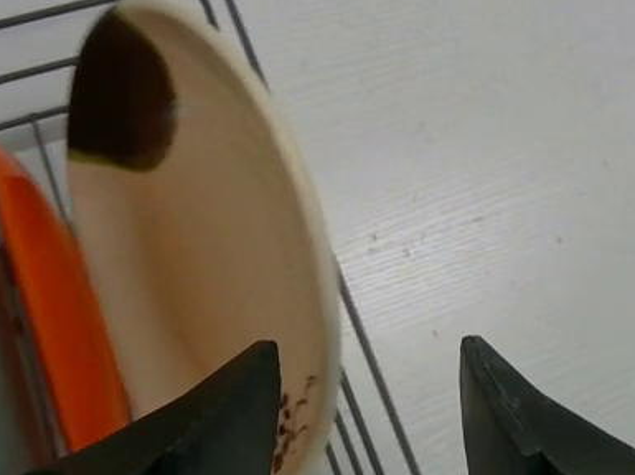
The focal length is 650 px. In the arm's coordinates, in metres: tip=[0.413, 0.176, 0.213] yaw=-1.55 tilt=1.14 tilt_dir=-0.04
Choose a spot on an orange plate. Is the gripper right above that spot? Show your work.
Orange plate: pixel (61, 304)
Where the gripper would land: (334, 400)
Error right in the picture ≈ -0.084 m
Error up in the picture ≈ 0.019 m
Picture right, in the arm's axes = (cos(yaw), sin(yaw)) = (cos(-1.55), sin(-1.55)) = (0.021, -1.000)
Picture up, in the arm's axes = (-sin(yaw), cos(yaw)) = (1.000, 0.021)
Move = error right · picture right + error up · picture up = -0.084 · (0.021, -1.000) + 0.019 · (1.000, 0.021) = (0.017, 0.084) m
New position = tip + move = (0.413, 0.176) + (0.017, 0.084) = (0.430, 0.260) m
Length of the move = √(0.017² + 0.084²) = 0.086 m
Lined up (within 0.02 m)? 0.086 ≥ 0.02, so no
